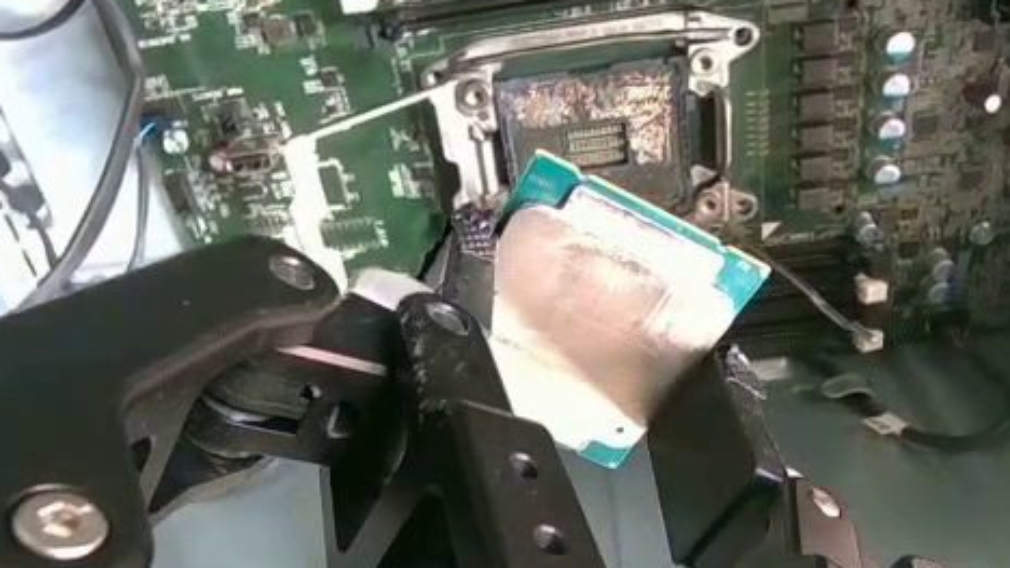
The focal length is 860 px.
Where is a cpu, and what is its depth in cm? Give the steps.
Location: (607, 303)
Endpoints: (492, 263), (686, 366)
Span in pixels = sqrt((686 - 492)^2 + (366 - 263)^2) = 220 px
Physical span: about 3.9 cm
Depth = focal length * physical span / span in pixels = 860 * 3.9 / 220 = 15.2 cm
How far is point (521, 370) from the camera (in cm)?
15.1
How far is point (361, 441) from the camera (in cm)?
11.0
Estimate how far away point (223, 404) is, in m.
0.100
